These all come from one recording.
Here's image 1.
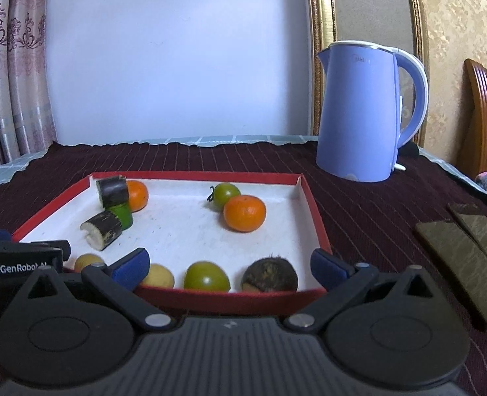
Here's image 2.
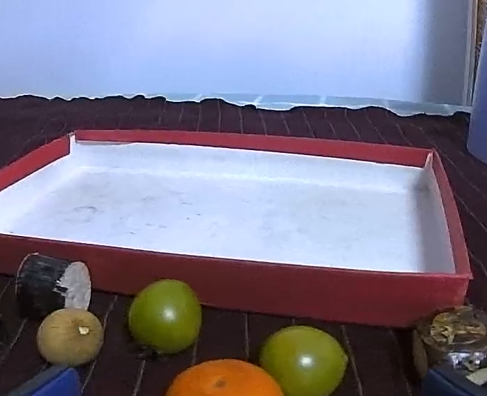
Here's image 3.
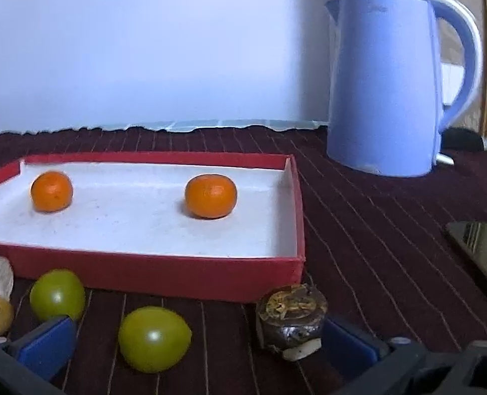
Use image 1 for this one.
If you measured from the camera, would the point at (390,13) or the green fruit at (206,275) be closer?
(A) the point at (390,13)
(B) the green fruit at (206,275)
(B)
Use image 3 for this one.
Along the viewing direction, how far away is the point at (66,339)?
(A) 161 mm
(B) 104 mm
(B)
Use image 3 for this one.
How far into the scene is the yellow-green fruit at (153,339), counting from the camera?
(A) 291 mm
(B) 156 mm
(B)
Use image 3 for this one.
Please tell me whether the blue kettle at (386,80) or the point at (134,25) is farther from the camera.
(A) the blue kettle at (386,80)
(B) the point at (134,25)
(B)
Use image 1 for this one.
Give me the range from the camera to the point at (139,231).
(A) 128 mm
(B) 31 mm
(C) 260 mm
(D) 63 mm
(C)
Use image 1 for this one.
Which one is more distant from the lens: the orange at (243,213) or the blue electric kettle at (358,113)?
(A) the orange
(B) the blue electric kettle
(B)
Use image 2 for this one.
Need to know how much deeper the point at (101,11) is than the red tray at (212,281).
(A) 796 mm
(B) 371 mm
(A)
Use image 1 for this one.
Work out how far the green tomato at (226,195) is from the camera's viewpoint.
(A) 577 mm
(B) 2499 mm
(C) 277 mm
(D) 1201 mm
(C)
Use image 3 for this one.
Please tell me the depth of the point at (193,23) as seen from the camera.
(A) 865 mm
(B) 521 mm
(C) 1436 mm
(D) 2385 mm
(A)
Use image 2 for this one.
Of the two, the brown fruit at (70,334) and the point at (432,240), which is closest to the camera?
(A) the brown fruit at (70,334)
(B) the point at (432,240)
(A)
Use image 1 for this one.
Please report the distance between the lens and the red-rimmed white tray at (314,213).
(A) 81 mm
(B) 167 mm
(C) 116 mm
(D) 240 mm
(D)
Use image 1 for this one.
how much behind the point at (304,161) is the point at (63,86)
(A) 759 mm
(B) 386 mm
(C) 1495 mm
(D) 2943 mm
(B)
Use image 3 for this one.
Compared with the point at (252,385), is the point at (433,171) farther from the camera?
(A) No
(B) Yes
(B)
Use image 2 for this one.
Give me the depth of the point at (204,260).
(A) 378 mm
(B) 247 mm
(B)
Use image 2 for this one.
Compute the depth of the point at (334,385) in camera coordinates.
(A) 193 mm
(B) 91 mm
(A)
